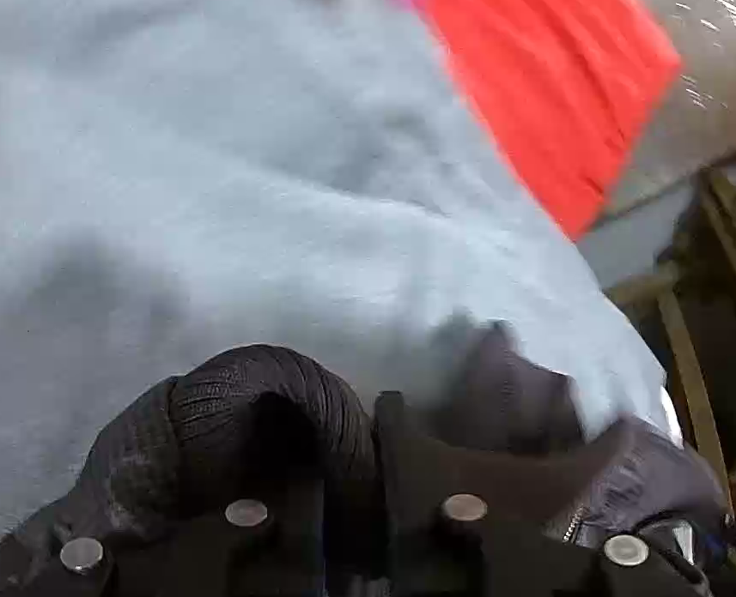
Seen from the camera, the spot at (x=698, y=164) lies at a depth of 753 mm.
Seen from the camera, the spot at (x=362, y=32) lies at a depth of 281 mm.
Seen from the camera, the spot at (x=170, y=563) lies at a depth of 64 mm.
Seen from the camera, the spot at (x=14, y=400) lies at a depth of 127 mm.
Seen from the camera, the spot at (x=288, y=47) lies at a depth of 234 mm.
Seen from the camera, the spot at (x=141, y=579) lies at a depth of 65 mm.
